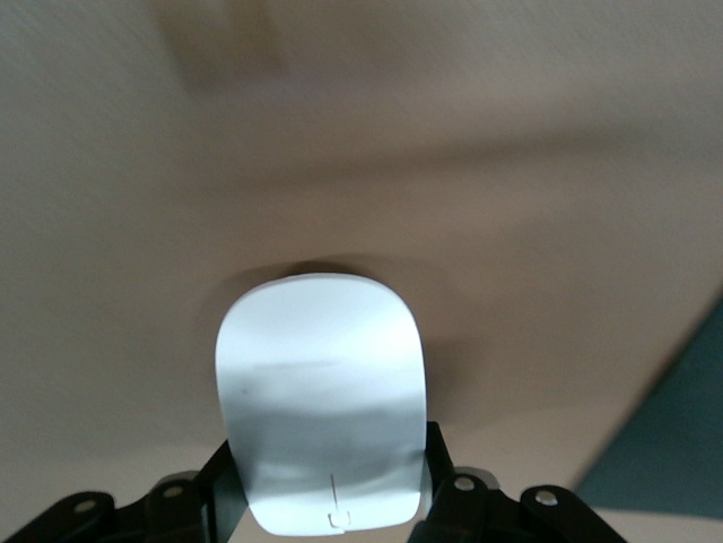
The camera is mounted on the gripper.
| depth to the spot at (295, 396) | 12.4 cm |
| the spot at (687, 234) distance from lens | 12.9 cm |
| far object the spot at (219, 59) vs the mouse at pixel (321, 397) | the mouse at pixel (321, 397) |
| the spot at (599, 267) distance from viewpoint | 13.4 cm |
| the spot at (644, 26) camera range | 10.0 cm |
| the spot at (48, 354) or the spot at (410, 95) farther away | the spot at (48, 354) |
